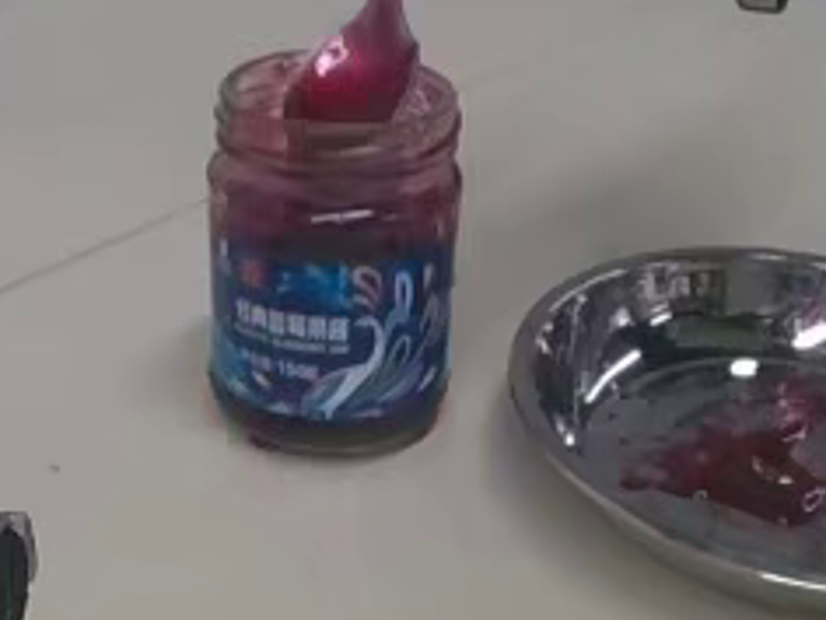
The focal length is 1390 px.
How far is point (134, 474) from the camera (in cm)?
31.5
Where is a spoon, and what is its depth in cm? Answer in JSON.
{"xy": [362, 68], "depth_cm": 29.5}
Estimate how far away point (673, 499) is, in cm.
31.6
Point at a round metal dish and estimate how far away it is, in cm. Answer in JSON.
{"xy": [796, 425], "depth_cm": 33.9}
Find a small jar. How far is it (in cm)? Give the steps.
Pixel: (330, 215)
Endpoints: (336, 127), (336, 453)
Span in the image = 453 - 127 = 326 px
Actual span: about 7.5 cm
Distance from the camera = focal length * actual span / span in the image = 1390 * 7.5 / 326 = 32.0 cm
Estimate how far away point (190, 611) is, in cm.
28.0
